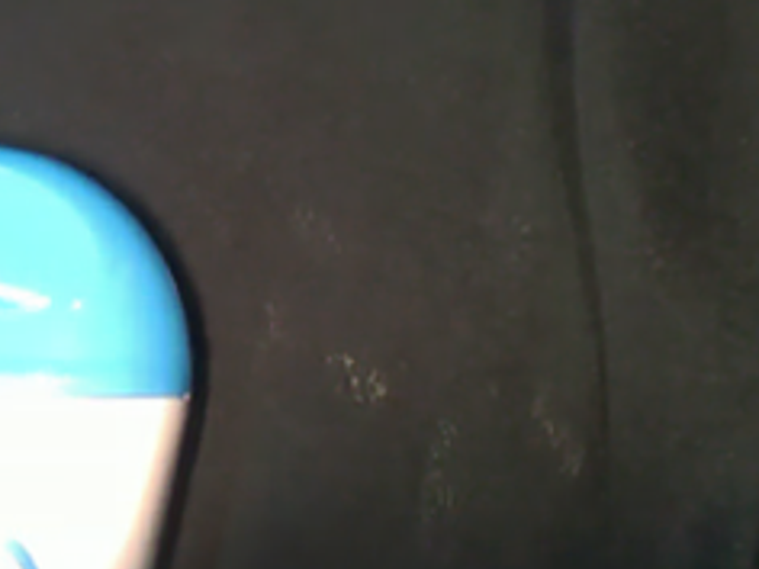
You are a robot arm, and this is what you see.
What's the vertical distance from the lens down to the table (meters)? The lens's height over the table is 0.292 m.
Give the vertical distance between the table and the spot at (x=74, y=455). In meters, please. The spot at (x=74, y=455) is 0.020 m above the table.
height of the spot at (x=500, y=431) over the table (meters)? Relative to the table, the height of the spot at (x=500, y=431) is 0.000 m.
